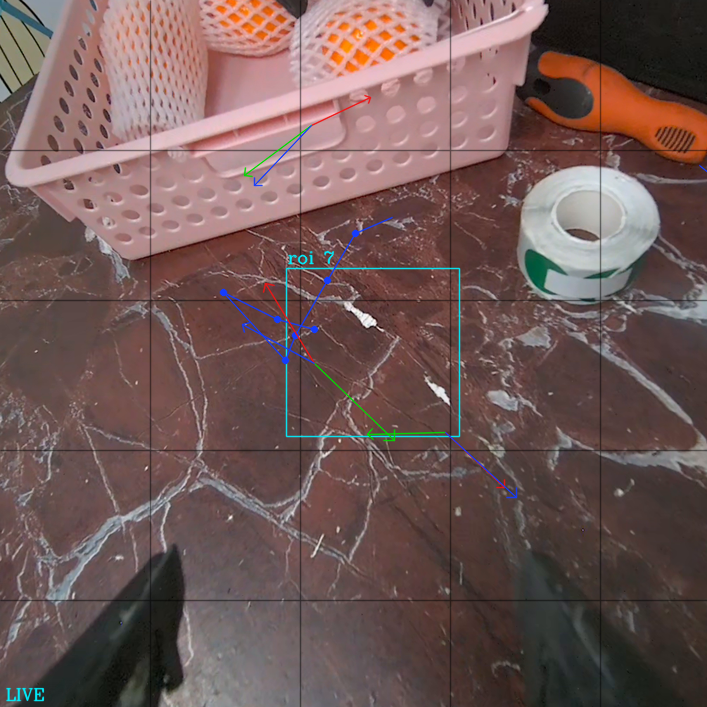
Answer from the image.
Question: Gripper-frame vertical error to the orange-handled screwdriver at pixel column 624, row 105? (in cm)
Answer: up: 6.6

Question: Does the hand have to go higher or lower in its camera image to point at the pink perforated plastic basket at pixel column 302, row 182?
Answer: up

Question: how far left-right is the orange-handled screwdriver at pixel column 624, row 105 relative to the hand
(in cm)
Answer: right: 13.8

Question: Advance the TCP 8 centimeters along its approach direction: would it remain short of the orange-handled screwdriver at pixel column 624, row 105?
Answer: Yes

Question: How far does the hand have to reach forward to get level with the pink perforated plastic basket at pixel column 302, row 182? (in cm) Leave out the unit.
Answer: 19.2

